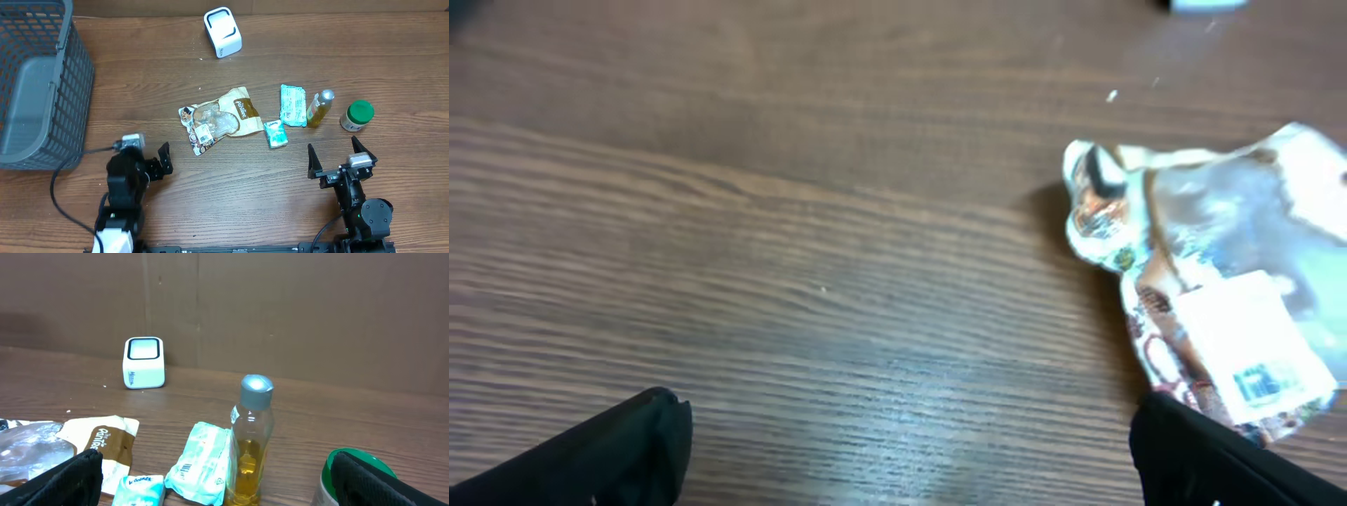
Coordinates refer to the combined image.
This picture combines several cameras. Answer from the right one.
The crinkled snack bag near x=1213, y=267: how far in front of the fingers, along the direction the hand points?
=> 9.2 cm from the fingertips.
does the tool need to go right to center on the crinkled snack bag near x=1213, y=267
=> yes
